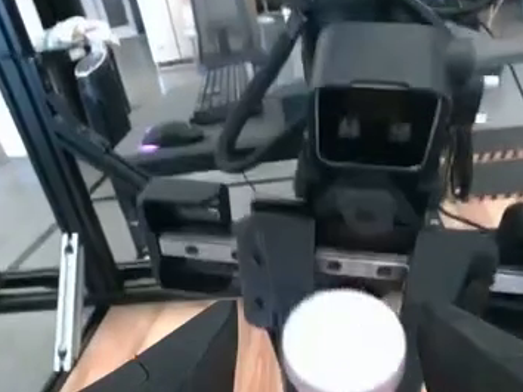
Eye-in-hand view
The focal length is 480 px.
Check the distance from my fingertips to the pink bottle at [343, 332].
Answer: 0.7 cm
